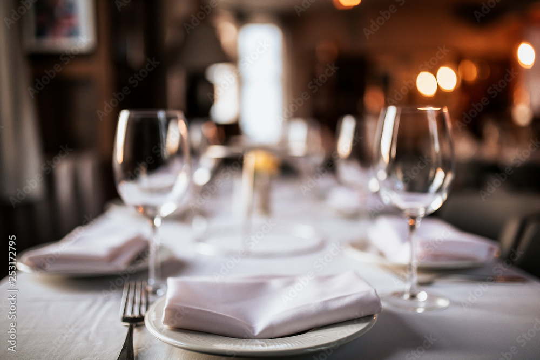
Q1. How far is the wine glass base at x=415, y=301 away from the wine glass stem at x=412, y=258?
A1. Estimated: 4.9 cm.

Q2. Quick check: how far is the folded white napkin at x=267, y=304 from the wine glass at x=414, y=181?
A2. Roughly 22.2 cm.

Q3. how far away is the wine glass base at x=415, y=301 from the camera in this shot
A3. About 81.6 cm from the camera.

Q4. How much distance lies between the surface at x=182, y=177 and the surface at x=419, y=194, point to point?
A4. The distance is about 28.3 cm.

